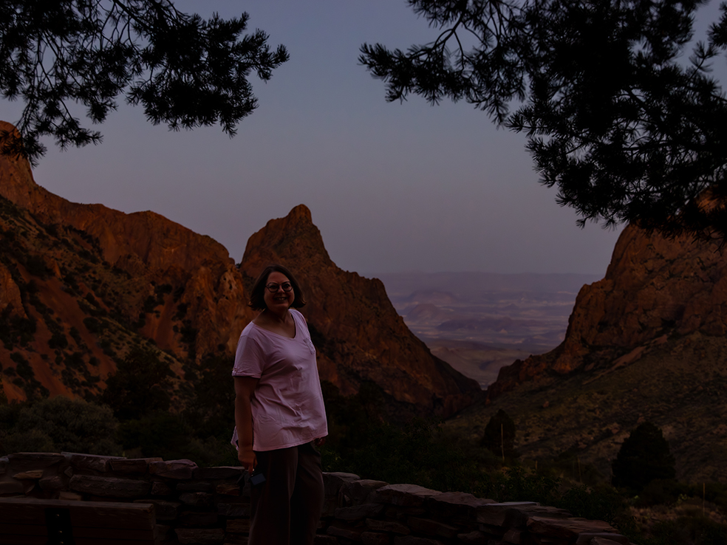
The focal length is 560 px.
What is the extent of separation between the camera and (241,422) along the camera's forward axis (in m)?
2.68

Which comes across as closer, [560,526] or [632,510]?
[560,526]

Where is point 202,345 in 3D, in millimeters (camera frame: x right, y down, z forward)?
(-14976, 6863, 53017)

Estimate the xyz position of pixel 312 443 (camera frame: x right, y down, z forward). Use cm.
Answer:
(-26, 88, 291)

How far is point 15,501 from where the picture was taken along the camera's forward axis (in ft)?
9.15

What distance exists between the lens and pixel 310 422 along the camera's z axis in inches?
111

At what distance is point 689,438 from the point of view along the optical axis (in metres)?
28.4

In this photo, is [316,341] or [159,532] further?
[316,341]

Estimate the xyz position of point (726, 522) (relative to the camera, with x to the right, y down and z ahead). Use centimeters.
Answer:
(769, 529, 1178)

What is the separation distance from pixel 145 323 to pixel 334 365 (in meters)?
26.4

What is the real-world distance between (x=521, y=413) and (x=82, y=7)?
140 ft

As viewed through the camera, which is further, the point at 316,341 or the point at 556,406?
the point at 316,341

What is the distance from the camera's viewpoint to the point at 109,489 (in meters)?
4.10

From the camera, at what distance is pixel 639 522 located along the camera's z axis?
35.6ft

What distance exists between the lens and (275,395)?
2728mm

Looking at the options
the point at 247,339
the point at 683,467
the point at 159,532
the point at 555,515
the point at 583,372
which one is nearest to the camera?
the point at 247,339

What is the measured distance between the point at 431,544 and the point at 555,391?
4796 centimetres

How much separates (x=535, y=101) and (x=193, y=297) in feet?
183

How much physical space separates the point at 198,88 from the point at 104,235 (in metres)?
69.4

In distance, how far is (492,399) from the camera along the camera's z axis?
5929 centimetres

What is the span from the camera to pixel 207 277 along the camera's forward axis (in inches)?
2363

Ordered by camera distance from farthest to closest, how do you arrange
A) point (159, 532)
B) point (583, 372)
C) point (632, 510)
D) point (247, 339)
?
point (583, 372) → point (632, 510) → point (159, 532) → point (247, 339)

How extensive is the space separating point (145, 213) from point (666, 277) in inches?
2488
